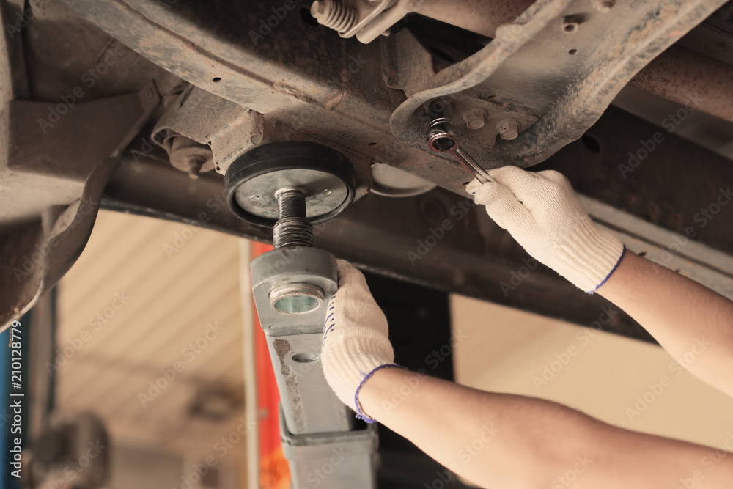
From the viewpoint of this photo, the round metal plate at (290, 173) is 84.9 cm away.
From the viewpoint of this photo, the ratchet wrench at (452, 147) is 84.9 cm away.
From the viewpoint of this photo, the white work glove at (354, 339) is 85.0 cm away.
From the viewpoint of this photo, the spot at pixel (364, 216) is 112.8 cm away.
From the viewpoint of this photo, the spot at pixel (402, 243) is 116.6 cm away.
From the viewpoint of this photo, the spot at pixel (215, 115) is 87.8 cm away.
Looking through the camera, the spot at pixel (646, 198) is about 109.0 cm away.
The distance from the ratchet wrench at (452, 147) to the white work glove at (354, 339) is 20.5 cm.
